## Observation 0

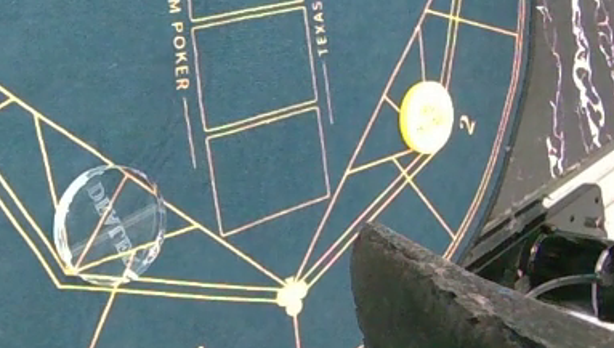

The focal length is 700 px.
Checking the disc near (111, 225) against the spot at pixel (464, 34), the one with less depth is the disc near (111, 225).
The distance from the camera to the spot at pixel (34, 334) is 13 inches.
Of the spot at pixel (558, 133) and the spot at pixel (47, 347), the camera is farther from the spot at pixel (558, 133).
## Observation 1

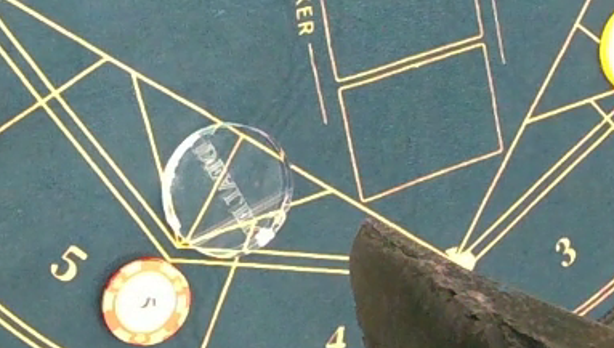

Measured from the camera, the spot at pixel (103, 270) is 12 inches away.
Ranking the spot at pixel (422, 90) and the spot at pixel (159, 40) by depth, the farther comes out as the spot at pixel (422, 90).
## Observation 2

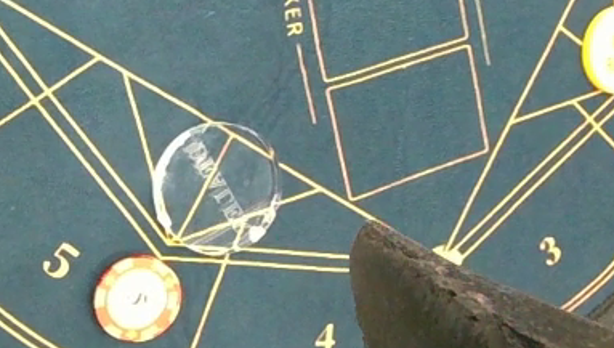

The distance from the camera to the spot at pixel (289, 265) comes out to 14 inches.
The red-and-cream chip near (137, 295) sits 12 inches from the camera.
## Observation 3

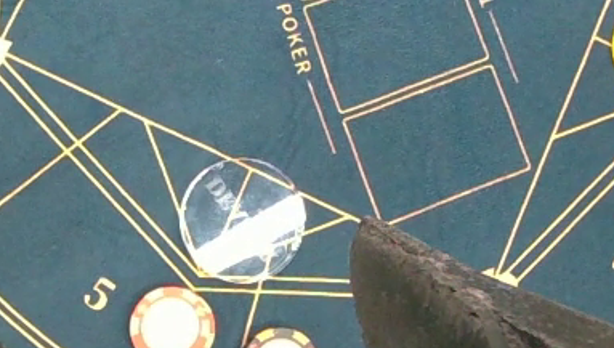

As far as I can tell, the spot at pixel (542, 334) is 4 inches from the camera.
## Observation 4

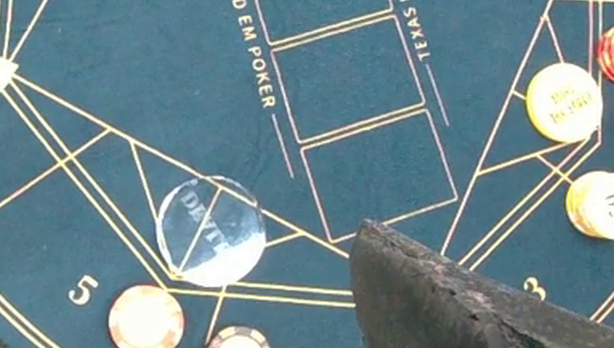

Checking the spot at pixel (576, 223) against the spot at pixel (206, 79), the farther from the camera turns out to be the spot at pixel (576, 223).
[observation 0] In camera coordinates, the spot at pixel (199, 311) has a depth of 16 inches.
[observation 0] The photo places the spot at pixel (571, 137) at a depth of 26 inches.
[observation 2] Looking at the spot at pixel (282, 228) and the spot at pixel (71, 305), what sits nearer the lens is the spot at pixel (71, 305).
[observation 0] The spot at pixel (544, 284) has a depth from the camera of 24 inches.
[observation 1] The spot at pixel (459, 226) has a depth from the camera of 16 inches.
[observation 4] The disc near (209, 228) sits 16 inches from the camera.
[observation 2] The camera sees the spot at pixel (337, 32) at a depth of 14 inches.
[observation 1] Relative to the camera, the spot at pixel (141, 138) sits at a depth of 12 inches.
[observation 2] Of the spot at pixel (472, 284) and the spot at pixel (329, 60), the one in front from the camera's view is the spot at pixel (472, 284).
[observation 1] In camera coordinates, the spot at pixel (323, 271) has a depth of 14 inches.
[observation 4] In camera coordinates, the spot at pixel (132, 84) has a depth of 16 inches.
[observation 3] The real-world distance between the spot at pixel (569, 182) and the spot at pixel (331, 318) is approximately 6 inches.
